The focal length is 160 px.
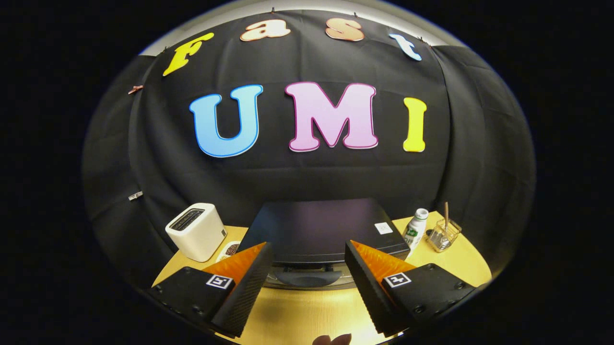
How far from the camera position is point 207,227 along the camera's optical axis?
417mm

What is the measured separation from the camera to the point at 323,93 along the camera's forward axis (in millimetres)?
514

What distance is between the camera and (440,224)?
1.580 feet

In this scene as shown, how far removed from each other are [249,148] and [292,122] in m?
0.20

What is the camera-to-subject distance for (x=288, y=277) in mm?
205

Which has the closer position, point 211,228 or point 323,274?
point 323,274

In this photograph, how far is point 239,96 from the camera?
48.3 centimetres

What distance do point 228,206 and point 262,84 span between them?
61.8cm

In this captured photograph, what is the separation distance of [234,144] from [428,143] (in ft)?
3.00

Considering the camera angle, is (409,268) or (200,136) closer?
(409,268)

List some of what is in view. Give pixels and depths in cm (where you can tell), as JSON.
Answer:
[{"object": "wooden table", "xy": [307, 311]}, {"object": "green label", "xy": [415, 230], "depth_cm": 33.2}, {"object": "black toaster oven", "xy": [316, 227], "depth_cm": 31.3}, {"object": "white pop-up toaster", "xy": [196, 231], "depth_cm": 35.8}, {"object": "dark curved handle", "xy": [307, 278], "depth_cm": 20.2}]

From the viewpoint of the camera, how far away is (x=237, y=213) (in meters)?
0.66

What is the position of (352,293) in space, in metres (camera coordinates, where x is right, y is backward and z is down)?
(0.106, -0.287, 0.339)

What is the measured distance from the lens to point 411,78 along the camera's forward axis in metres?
0.50

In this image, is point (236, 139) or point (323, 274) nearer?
point (323, 274)

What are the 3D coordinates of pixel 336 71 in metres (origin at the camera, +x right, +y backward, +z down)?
(0.098, -0.481, -0.492)

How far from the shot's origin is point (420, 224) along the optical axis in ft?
1.06

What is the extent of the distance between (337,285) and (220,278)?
0.34 meters
